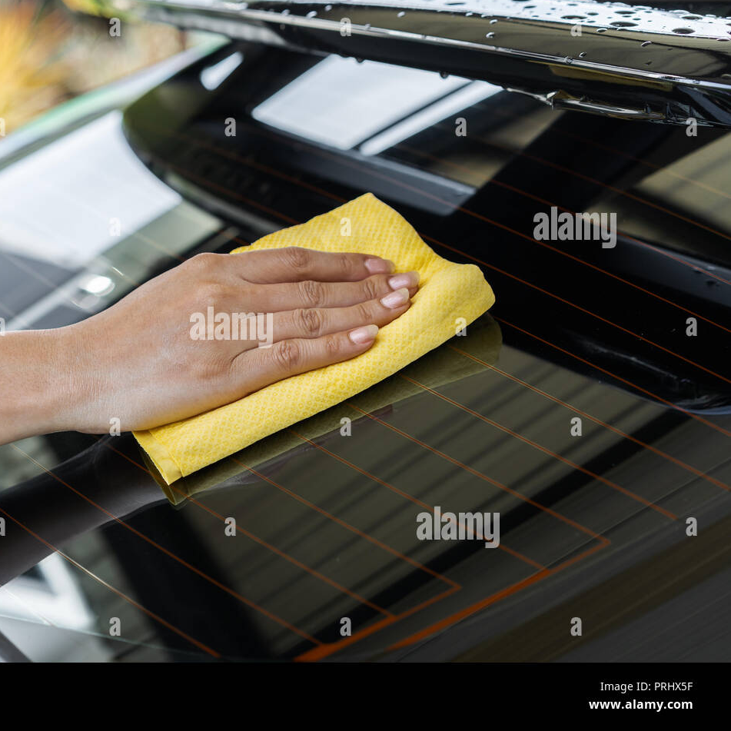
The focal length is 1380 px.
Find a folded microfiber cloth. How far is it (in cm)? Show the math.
Location: (338, 379)
Endpoints: (164, 478), (434, 253)
Span in pixels = sqrt((434 - 164)^2 + (478 - 253)^2) = 351 px
Actual span: about 17.4 cm
Distance = focal length * actual span / span in pixels = 1380 * 17.4 / 351 = 68.4 cm
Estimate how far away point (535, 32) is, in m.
0.74
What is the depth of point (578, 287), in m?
0.70
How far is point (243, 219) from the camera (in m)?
0.80
